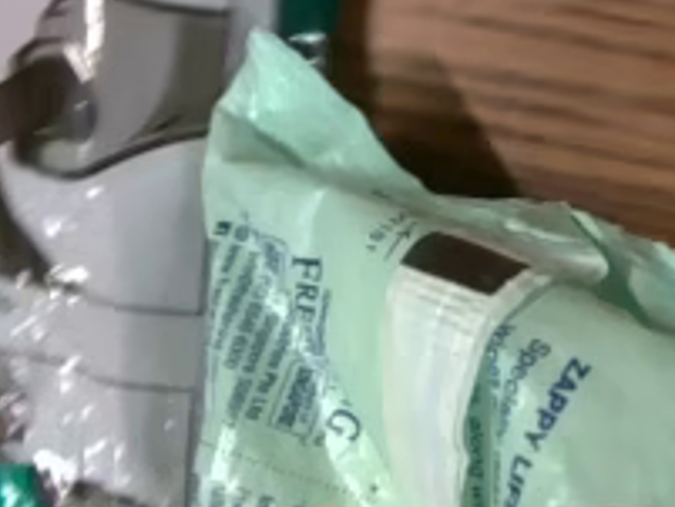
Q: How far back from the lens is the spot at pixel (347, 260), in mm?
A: 102 mm
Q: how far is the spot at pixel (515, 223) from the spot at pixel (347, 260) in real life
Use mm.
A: 19 mm
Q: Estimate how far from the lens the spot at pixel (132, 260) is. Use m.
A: 0.138 m
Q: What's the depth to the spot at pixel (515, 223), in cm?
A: 10.9 cm
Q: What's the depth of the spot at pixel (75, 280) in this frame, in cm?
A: 14.1 cm
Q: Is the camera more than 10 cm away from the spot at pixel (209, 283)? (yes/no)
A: Yes
